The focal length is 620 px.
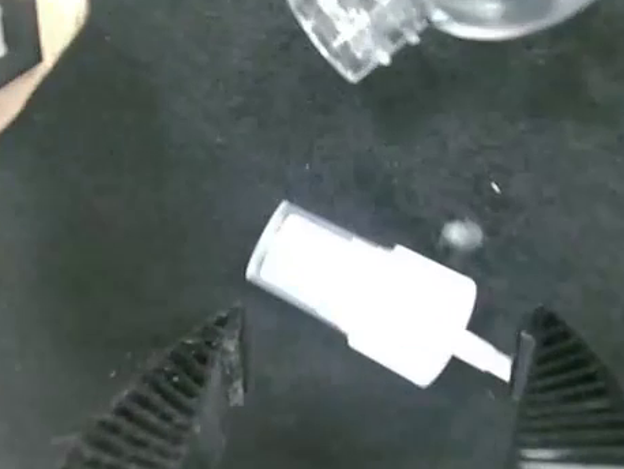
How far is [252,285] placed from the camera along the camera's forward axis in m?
0.142

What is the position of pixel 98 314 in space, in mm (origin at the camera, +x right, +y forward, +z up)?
(-52, 148, -19)

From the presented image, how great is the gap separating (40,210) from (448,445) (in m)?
0.113

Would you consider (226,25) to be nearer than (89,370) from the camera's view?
Yes

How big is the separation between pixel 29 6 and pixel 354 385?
0.359 ft

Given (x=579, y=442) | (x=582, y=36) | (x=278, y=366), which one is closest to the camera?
(x=579, y=442)

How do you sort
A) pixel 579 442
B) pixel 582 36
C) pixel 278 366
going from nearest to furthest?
pixel 579 442
pixel 582 36
pixel 278 366

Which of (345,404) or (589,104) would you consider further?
(345,404)

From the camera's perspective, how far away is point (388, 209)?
13.2 centimetres

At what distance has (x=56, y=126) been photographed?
0.428 ft

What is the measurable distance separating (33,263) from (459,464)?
4.54 inches

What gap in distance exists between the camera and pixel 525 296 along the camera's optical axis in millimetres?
137

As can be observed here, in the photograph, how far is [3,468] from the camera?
17.1cm

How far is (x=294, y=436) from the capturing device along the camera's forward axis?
0.519ft

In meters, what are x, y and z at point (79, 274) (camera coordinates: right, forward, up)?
(-0.055, 0.144, -0.009)

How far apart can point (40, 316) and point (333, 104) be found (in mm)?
88

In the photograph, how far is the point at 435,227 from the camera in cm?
13.3

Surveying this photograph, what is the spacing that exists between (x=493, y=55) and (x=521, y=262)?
4.4cm

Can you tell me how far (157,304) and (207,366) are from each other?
1.65 inches

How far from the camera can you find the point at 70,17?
12.2cm

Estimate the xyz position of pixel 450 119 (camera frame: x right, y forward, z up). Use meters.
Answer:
(0.027, 0.124, 0.023)

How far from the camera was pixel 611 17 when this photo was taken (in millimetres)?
115
